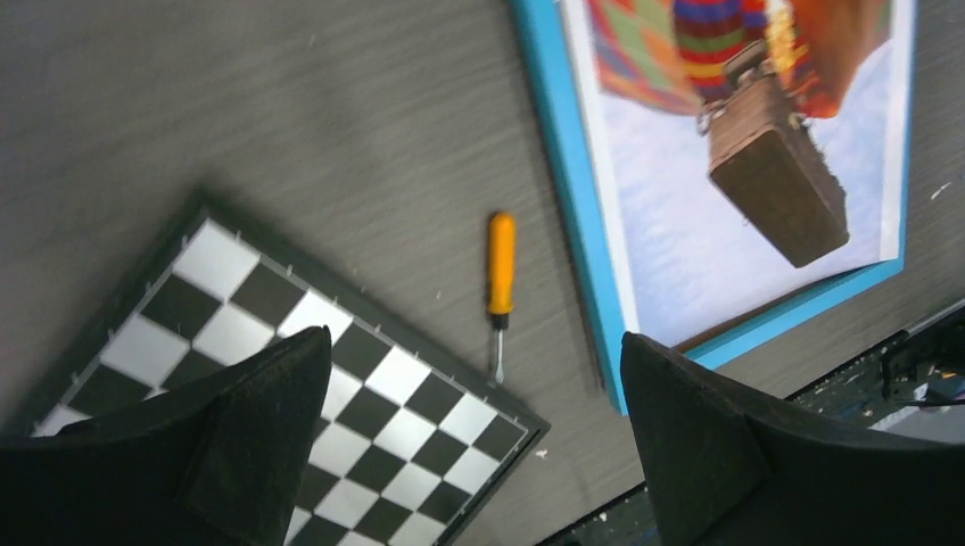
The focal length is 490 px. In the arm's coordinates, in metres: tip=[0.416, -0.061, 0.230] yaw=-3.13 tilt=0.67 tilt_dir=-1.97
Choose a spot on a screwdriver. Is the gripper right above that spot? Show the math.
Screwdriver: at (501, 224)
Spot straight below the gripper: (386, 226)
Offset right in the image ≈ 0.080 m
Offset up in the image ≈ 0.000 m
Image right, in the arm's axes = (cos(yaw), sin(yaw)) = (cos(-3.13), sin(-3.13)) = (-1.000, -0.012)
Image up, in the arm's axes = (-sin(yaw), cos(yaw)) = (0.012, -1.000)
Move = offset right × image right + offset up × image up = 0.080 × (-1.000, -0.012) + 0.000 × (0.012, -1.000) = (-0.080, -0.001) m
Goal = tip + move = (0.416, -0.061) + (-0.080, -0.001) = (0.336, -0.062) m
Length of the move = √((-0.080)² + (-0.001)²) = 0.080 m
Lined up (within 0.02 m)? 0.080 ≥ 0.02, so no
